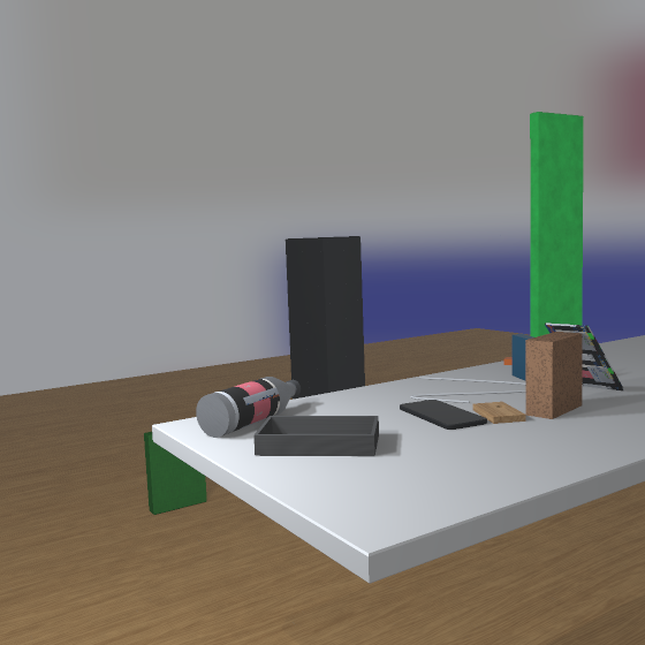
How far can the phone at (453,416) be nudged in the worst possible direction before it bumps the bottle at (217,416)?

0.17 meters

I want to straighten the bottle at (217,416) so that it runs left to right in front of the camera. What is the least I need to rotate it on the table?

57°

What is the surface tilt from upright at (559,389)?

0°

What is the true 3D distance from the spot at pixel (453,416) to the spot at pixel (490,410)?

0.06 meters

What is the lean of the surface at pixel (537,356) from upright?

0°

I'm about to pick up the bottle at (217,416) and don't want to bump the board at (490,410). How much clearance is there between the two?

0.30 meters

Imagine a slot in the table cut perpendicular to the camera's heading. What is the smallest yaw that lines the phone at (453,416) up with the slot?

67°

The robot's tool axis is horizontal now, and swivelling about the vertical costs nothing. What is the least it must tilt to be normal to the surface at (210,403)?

0°

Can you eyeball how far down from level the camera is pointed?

7°

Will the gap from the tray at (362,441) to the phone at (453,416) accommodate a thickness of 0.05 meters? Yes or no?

Yes

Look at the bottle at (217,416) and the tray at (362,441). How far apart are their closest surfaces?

0.04 meters

